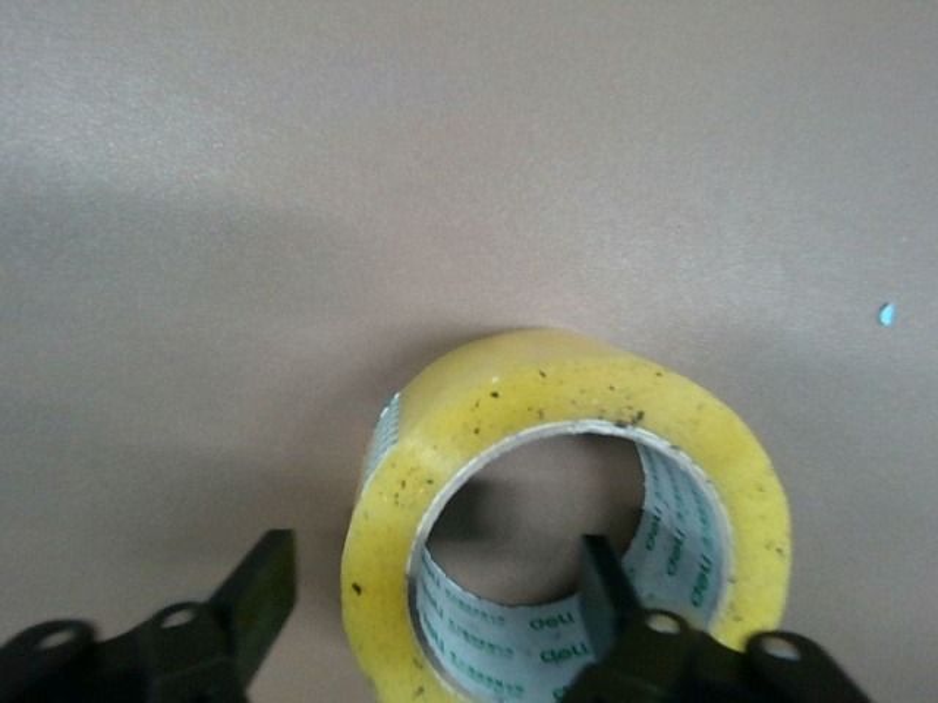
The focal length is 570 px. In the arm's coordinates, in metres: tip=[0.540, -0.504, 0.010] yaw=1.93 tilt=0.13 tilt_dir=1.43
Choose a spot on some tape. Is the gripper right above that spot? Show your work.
Tape: pixel (708, 560)
Going straight down, the gripper lands at: (438, 572)
Offset right in the image ≈ 0.069 m
Offset up in the image ≈ 0.011 m
Image right, in the arm's axes = (cos(yaw), sin(yaw)) = (cos(1.93), sin(1.93)) = (-0.352, 0.936)
Image up, in the arm's axes = (-sin(yaw), cos(yaw)) = (-0.936, -0.352)
Move = offset right × image right + offset up × image up = 0.069 × (-0.352, 0.936) + 0.011 × (-0.936, -0.352) = (-0.035, 0.061) m
New position = tip + move = (0.540, -0.504) + (-0.035, 0.061) = (0.505, -0.443) m
Distance to move = √((-0.035)² + 0.061²) = 0.070 m
Lined up (within 0.02 m)? 0.070 ≥ 0.02, so no
